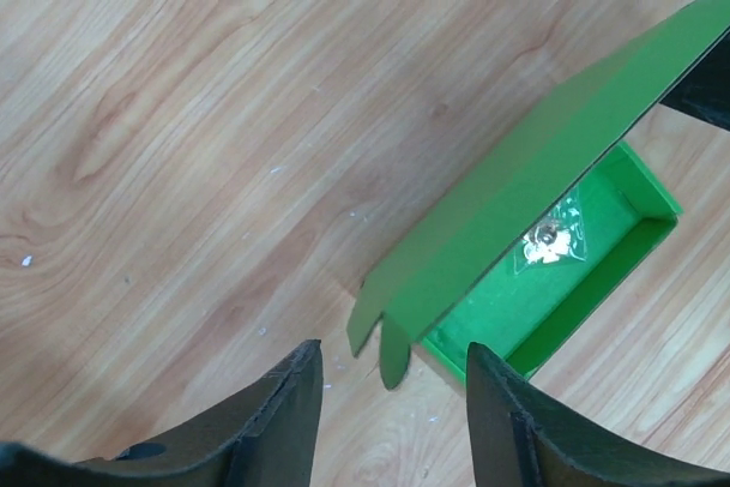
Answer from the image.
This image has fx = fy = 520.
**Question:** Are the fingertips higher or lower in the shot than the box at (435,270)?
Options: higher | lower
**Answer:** lower

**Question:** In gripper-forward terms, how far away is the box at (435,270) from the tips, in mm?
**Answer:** 15 millimeters.

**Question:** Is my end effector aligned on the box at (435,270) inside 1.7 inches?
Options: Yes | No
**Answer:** Yes

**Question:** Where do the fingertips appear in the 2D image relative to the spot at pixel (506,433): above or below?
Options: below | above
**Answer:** above

